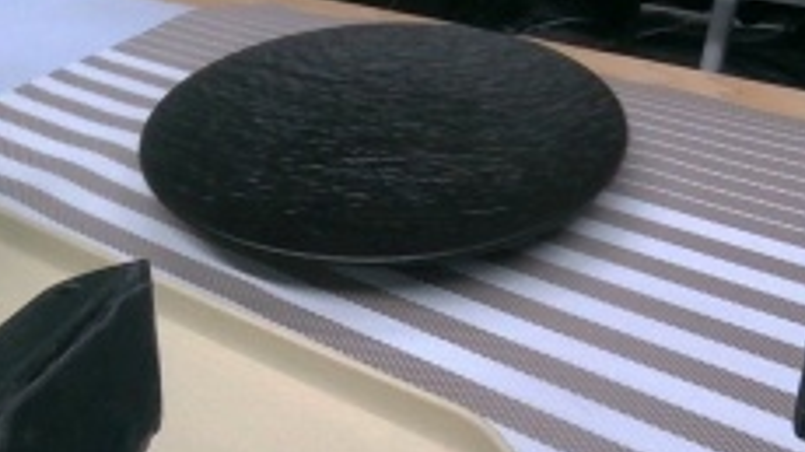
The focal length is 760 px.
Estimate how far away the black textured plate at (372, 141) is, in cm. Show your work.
Real span ≈ 20.1 cm
Opposite edges: (141, 143), (624, 143)
Span in the image = 624 - 141 = 483 px
Distance from the camera = focal length · real span / span in the image = 760 · 20.1 / 483 = 31.6 cm
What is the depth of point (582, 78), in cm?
35.5
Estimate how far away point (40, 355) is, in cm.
6.4
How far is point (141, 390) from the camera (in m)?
0.081
